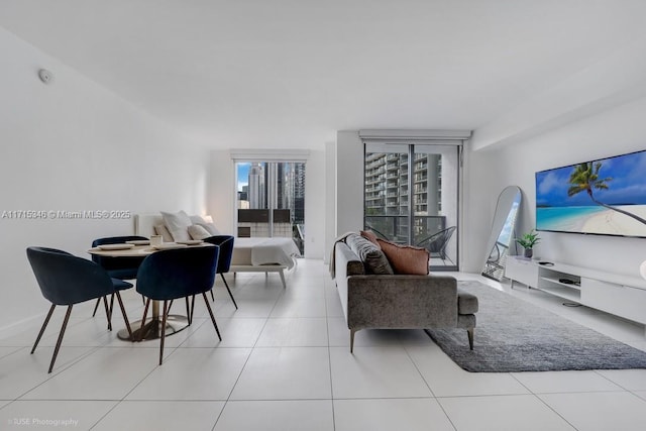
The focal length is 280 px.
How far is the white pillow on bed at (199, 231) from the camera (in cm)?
413.7
